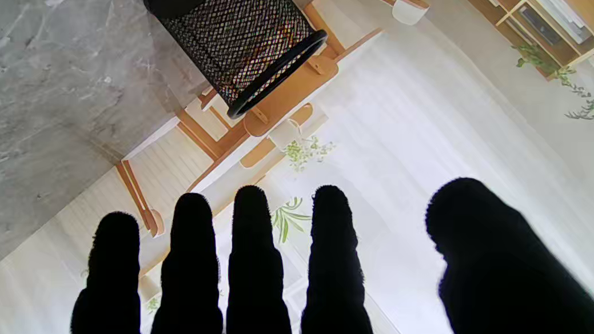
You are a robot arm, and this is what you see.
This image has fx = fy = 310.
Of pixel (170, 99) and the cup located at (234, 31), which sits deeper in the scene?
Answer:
The farther one is pixel (170, 99).
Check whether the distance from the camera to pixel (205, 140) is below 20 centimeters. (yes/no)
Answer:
No.
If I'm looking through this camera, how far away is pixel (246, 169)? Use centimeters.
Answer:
It's 51 centimeters away.
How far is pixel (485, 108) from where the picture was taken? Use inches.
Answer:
Depth: 20 inches.
